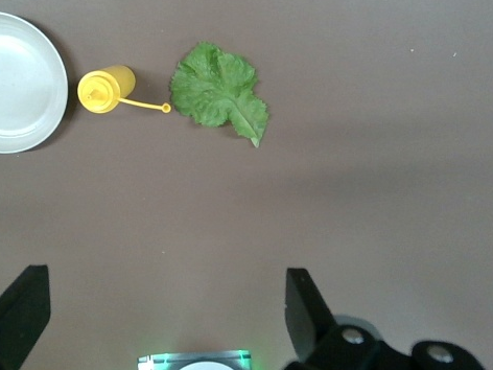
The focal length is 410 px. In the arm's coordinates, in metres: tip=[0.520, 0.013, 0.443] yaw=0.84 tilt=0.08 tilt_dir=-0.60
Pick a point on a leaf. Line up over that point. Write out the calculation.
Leaf: at (212, 82)
Spot straight below the gripper: (183, 111)
Gap right in the picture ≈ 0.041 m
Gap up in the picture ≈ 0.042 m
Picture right, in the arm's axes = (cos(yaw), sin(yaw)) = (cos(0.84), sin(0.84)) = (0.667, 0.745)
Picture up, in the arm's axes = (-sin(yaw), cos(yaw)) = (-0.745, 0.667)
Move = gap right × picture right + gap up × picture up = 0.041 × (0.667, 0.745) + 0.042 × (-0.745, 0.667) = (-0.004, 0.059) m
New position = tip + move = (0.520, 0.013) + (-0.004, 0.059) = (0.516, 0.072) m
Length of the move = √((-0.004)² + 0.059²) = 0.059 m
Already lined up (within 0.02 m)? 0.059 ≥ 0.02, so no
